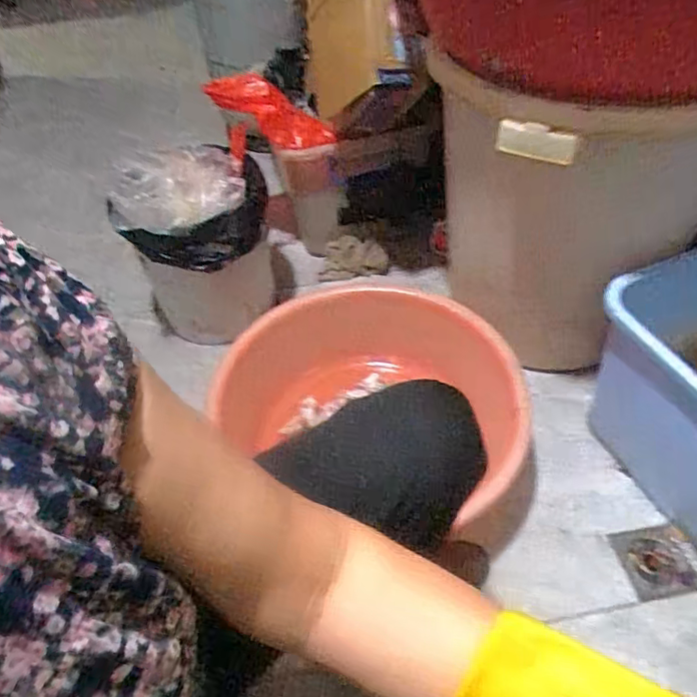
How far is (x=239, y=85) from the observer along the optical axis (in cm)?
122.3

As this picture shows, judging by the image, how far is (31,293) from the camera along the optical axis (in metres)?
0.233

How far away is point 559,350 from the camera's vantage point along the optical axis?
150.1cm

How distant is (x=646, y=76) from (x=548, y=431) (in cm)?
60.0

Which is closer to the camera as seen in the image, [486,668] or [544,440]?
[486,668]

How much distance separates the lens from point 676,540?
2.930 ft

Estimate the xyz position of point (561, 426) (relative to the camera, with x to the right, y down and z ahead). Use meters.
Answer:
(0.398, 0.145, 1.061)

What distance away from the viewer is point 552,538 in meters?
0.922

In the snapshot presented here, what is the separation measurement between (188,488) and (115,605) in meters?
0.067

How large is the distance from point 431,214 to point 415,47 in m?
0.429

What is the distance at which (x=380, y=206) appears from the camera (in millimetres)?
1445

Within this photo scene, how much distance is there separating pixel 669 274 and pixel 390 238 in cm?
74.1

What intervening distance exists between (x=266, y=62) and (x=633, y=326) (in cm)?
132.5

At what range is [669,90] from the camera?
2.413ft

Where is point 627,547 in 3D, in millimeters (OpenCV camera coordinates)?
(445, 317, 905)

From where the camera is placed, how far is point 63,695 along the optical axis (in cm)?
22.9

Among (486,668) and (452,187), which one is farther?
(452,187)

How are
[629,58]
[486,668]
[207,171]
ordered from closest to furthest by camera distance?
[486,668] < [629,58] < [207,171]

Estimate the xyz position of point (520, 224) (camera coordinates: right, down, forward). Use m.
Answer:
(0.408, -0.294, 1.348)

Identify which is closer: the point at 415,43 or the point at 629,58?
the point at 629,58

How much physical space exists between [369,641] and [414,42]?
1.000 m

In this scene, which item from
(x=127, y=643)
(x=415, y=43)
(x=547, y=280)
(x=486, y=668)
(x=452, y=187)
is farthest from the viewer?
(x=547, y=280)

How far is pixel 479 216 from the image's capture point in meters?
1.366
